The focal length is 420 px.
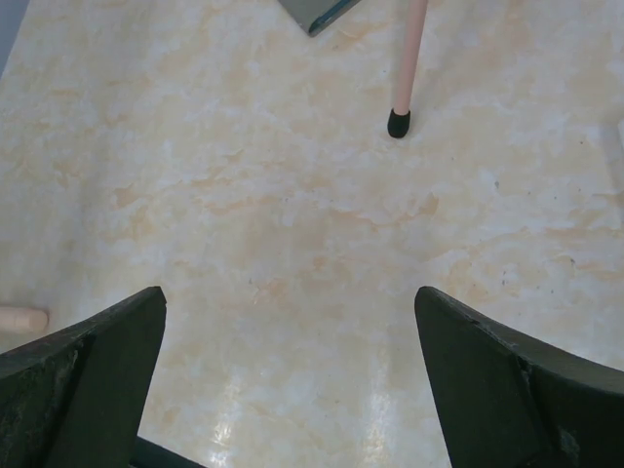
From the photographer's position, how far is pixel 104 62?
0.567 meters

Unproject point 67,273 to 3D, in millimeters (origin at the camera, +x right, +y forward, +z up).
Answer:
(-295, 498, -48)

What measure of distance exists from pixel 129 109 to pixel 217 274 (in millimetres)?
262

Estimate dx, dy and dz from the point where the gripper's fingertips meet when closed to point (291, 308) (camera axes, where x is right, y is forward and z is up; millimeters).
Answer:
(-12, 247, -49)

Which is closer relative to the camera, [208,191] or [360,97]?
[360,97]

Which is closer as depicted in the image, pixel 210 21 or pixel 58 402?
pixel 58 402

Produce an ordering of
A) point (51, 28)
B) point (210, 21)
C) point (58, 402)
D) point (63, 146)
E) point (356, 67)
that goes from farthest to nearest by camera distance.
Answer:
point (51, 28) > point (63, 146) > point (210, 21) > point (356, 67) > point (58, 402)

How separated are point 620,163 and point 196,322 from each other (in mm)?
399

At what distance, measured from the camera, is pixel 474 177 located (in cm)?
37.0

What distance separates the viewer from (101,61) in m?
0.570

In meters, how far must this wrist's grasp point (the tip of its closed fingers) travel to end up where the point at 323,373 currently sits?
0.246

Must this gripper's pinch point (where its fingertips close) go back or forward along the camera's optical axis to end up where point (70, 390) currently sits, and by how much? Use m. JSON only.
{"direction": "back", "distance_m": 0.064}

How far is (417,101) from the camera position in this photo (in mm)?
404

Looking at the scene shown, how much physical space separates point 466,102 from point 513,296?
178 millimetres

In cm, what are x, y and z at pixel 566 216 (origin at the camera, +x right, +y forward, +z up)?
(20.3, 33.9, 1.3)

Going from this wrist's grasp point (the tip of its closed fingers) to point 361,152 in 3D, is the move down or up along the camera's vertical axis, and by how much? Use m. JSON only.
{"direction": "up", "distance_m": 0.100}

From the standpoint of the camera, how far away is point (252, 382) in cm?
39.1

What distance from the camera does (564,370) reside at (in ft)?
0.257

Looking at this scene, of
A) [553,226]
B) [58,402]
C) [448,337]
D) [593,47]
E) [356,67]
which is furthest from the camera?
[356,67]

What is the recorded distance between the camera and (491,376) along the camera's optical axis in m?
0.093

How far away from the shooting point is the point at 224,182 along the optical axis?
0.454 meters

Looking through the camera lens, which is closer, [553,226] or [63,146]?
[553,226]

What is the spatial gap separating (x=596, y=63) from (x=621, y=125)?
0.078 m

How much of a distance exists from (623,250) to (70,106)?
25.48 inches

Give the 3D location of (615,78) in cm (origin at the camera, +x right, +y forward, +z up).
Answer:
(25.0, 35.1, 12.8)

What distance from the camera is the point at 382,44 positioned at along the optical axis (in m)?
0.431

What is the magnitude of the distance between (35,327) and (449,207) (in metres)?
0.471
